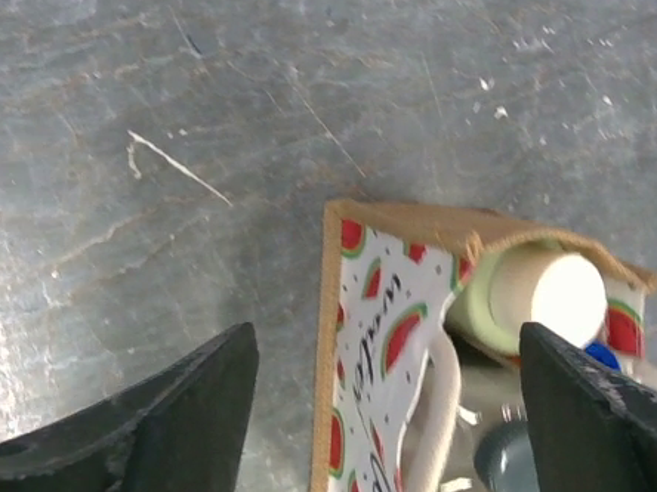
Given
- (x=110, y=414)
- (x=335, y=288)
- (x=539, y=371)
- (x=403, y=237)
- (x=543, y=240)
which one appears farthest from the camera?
(x=335, y=288)

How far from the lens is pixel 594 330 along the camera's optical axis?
0.270 m

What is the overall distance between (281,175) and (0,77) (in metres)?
0.152

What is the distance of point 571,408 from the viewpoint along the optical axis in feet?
0.313

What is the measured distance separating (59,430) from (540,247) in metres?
0.229

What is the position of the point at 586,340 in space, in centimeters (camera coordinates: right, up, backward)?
(12.6, -4.6, -26.8)

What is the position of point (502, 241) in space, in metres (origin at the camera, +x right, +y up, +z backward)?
(0.076, 0.002, -0.248)

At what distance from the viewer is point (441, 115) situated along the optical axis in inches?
15.79

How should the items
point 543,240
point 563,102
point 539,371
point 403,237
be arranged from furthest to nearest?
point 563,102
point 403,237
point 543,240
point 539,371

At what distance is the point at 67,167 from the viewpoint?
32.2cm

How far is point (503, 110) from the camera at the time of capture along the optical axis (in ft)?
1.377

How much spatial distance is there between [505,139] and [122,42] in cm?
26.4

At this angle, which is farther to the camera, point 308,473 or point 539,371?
point 308,473

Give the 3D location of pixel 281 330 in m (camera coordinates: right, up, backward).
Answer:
(-0.029, -0.054, -0.377)

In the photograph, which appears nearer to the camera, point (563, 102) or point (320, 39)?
point (320, 39)

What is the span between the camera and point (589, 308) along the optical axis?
0.266m

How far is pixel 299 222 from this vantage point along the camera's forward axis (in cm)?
37.3

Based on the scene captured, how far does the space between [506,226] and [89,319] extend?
9.15 inches

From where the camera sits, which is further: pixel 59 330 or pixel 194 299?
pixel 194 299

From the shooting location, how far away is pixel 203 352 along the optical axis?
0.399ft

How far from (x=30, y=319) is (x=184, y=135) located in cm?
12.9

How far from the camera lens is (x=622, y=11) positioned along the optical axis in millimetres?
452

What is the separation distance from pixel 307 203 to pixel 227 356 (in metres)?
0.256
